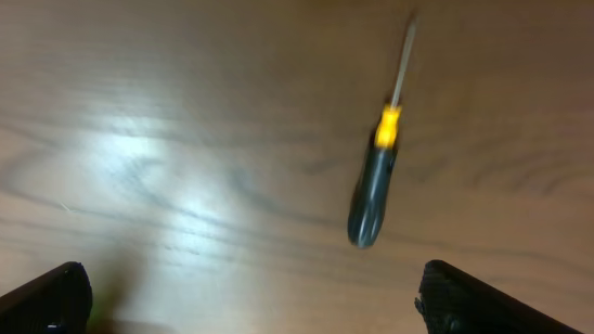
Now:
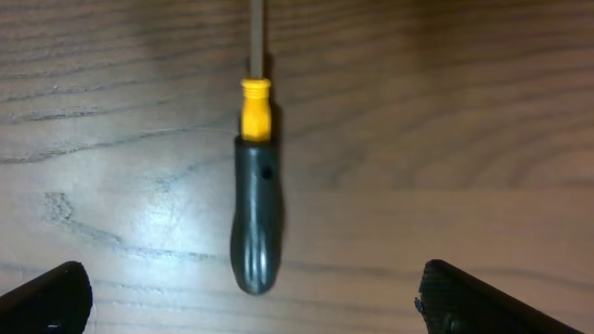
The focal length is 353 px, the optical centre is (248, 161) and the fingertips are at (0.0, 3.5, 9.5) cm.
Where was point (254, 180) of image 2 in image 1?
[377, 173]
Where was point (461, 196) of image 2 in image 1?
[507, 198]
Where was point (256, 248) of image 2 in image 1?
[370, 218]
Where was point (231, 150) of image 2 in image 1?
[361, 151]
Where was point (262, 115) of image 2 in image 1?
[392, 132]
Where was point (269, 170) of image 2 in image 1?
[390, 167]
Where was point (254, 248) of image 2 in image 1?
[369, 218]
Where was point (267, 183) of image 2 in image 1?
[387, 176]
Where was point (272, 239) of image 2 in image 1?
[381, 213]
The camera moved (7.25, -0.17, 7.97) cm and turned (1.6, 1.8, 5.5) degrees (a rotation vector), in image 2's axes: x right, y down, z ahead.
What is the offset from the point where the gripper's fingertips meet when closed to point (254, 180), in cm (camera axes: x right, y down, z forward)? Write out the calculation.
In image 1: (377, 173)
Lens distortion: small
With the camera's turn undone = (377, 173) rotated by (-1.6, -1.8, -5.5) degrees = (366, 171)
Disparity in x = 366 - 254 = 112 px
Pixels from centre = 366 - 248 = 118 px
Depth = (focal length · move right - pixels from centre · move ahead) / disparity = (353 · 7.25 - 118 · 7.97) / 112 = (2559.25 - 940.46) / 112 = 1618.79 / 112 = 14.5 cm
Right of the camera = (x - centre x) · depth / focal length = (254 - 248) · 14.5 / 353 = 0.2 cm
Down from the camera = (y - centre y) · depth / focal length = (180 - 161) · 14.5 / 353 = 0.8 cm
Offset = (right, down, depth) - fingertips = (0.2, 0.8, 14.5) - (0.0, 3.5, 9.5) = (0.2, -2.7, 5.0) cm
Is that point where the fingertips would close? no
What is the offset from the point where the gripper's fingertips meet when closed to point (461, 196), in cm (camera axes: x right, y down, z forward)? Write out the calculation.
In image 1: (507, 198)
Lens distortion: small, but the point shifts too little to triangulate reliably
Estimated depth ≈ 16.5 cm
Right of the camera ≈ 10.1 cm
Down from the camera ≈ 1.7 cm
Offset = (right, down, depth) - fingertips = (10.1, 1.7, 16.5) - (0.0, 3.5, 9.5) = (10.1, -1.8, 7.0) cm
Is that point where the fingertips would close? no
